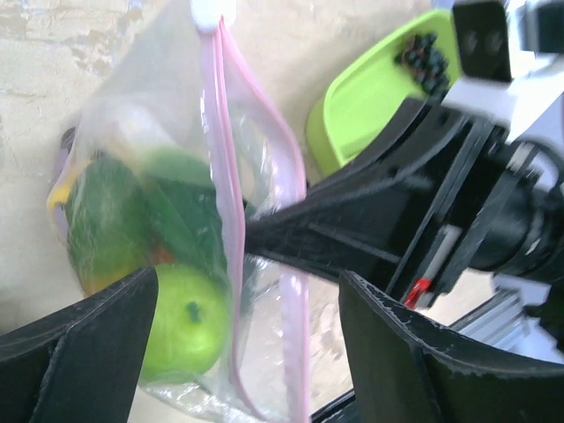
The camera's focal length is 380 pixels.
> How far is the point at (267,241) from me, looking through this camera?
Approximately 190 mm
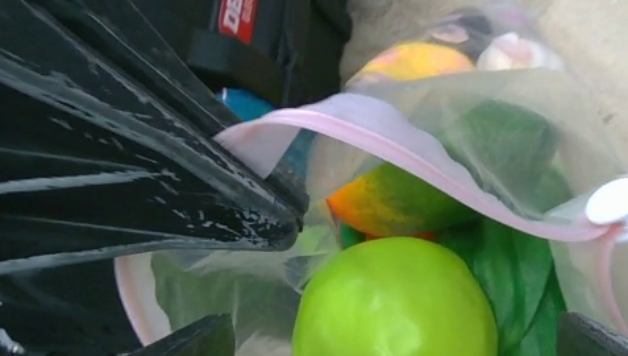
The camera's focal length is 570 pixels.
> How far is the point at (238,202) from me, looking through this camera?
Approximately 127 mm
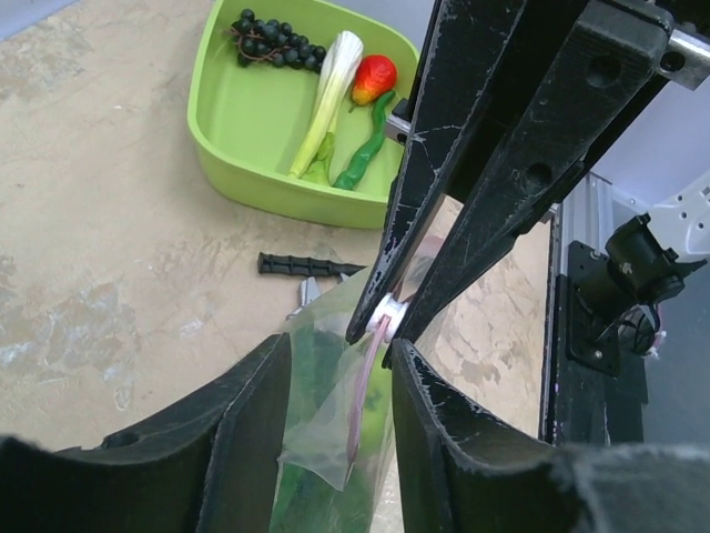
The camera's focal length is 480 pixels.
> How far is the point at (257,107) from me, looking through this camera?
Approximately 615 mm
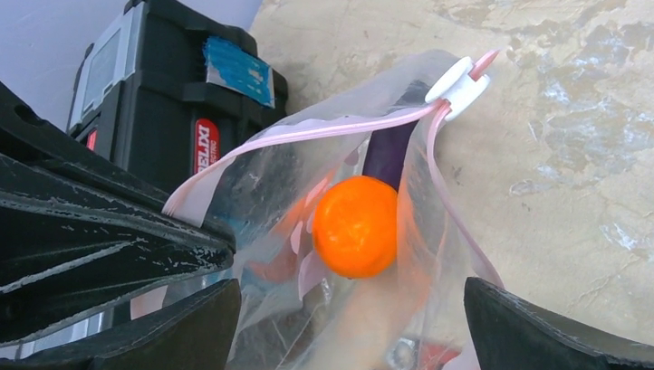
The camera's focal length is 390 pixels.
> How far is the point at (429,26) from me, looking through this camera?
Approximately 438 mm
